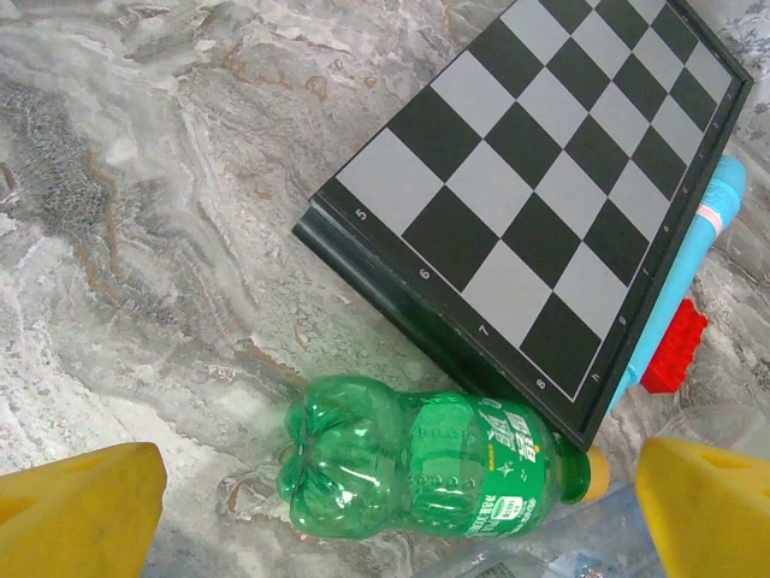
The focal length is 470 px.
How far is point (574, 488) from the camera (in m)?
0.228
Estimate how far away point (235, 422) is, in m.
0.210
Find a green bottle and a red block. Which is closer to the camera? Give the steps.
Green bottle: pixel (450, 464), depth: about 18.0 cm
Red block: pixel (664, 376), depth: about 29.6 cm
Comparison: 18.0 < 29.6
Closer: green bottle
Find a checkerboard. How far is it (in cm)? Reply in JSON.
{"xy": [522, 195], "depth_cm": 25.3}
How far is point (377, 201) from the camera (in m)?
0.217
